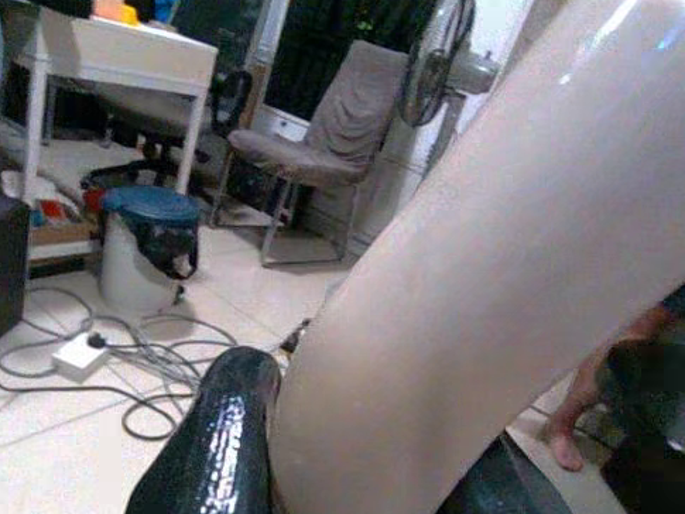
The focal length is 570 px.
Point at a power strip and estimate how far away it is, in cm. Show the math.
Location: (79, 357)
Opposite edges: (61, 373), (102, 339)
Apparent size = sqrt((102 - 61)**2 + (373 - 339)**2) = 53 px
Actual size ~ 11.1 cm
Depth = focal length * actual size / apparent size = 570 * 11.1 / 53 = 119.4 cm
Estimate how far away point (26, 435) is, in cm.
97.6
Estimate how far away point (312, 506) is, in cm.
6.3
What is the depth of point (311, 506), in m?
0.063
